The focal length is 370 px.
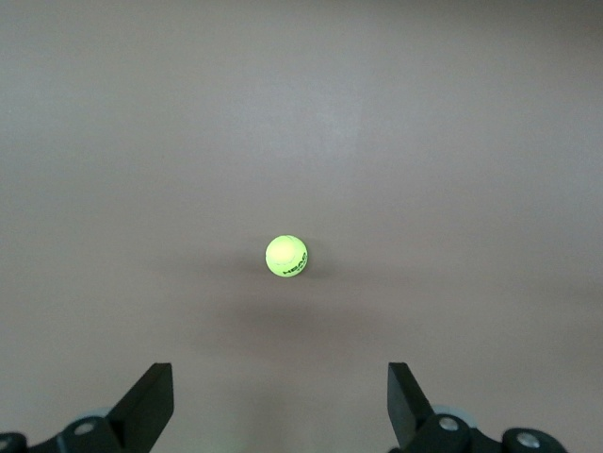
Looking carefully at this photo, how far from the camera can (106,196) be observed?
2.004ft

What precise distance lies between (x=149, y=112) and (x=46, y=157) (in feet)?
0.63

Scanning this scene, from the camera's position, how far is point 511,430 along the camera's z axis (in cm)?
10.2

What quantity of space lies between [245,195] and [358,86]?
0.821ft

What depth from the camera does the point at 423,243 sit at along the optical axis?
602 mm

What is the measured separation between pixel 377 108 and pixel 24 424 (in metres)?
0.85

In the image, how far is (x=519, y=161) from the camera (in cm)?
57.7

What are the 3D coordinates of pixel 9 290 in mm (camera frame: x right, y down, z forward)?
(-520, 105, 640)

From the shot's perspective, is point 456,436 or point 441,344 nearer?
point 456,436

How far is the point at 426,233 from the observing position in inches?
23.61

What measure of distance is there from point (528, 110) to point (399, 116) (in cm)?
19.9

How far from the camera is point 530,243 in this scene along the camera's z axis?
1.949ft

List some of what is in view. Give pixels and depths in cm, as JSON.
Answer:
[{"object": "tennis ball", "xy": [287, 256], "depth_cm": 56.2}]

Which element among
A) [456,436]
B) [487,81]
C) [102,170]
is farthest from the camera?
[102,170]

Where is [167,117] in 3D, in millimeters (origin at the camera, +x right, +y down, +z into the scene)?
(-222, -183, 589)

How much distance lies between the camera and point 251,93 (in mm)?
579

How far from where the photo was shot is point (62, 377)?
65.9 centimetres

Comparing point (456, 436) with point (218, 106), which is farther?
point (218, 106)
